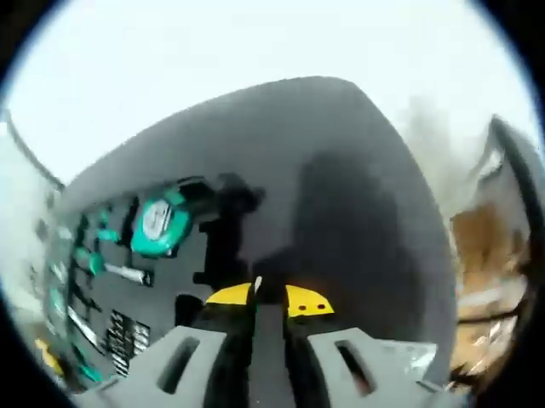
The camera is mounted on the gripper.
sensor-to-point at column 245, row 303 distance ... 3.2 in
distance from camera to the point at column 127, row 164 ... 8.2 in
the point at column 162, row 133 z-depth ... 9.1 in
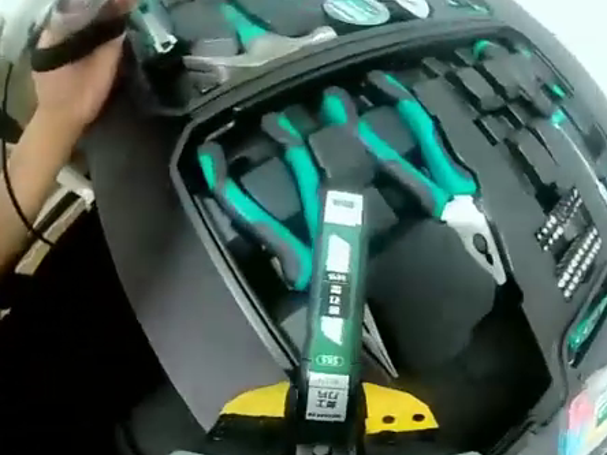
sensor-to-point at column 491, row 402 distance ... 4.6 in
distance from camera to the point at column 130, row 130 ... 7.9 in
the point at column 352, row 343 z-depth ... 3.9 in
